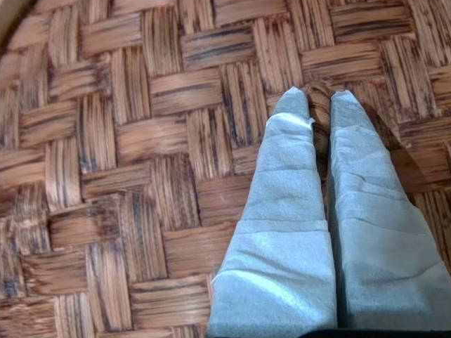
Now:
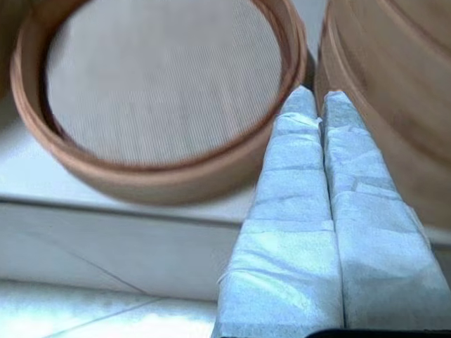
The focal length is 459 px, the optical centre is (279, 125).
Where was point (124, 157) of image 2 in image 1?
out of view
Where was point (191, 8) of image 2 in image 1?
hidden
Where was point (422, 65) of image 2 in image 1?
out of view
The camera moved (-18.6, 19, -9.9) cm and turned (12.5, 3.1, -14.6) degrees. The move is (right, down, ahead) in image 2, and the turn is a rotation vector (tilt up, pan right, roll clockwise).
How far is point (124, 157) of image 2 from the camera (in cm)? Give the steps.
Same point in image 1: out of view, so can't triangulate
Estimated depth ≈ 40.8 cm
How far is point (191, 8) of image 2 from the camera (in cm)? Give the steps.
Same point in image 1: hidden, so can't triangulate
Estimated depth ≈ 49.9 cm
